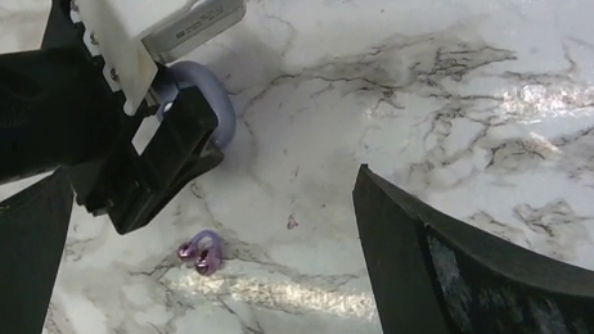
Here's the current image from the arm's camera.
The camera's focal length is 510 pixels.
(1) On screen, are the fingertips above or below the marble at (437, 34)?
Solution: Below
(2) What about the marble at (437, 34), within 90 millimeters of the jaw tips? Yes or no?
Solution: No
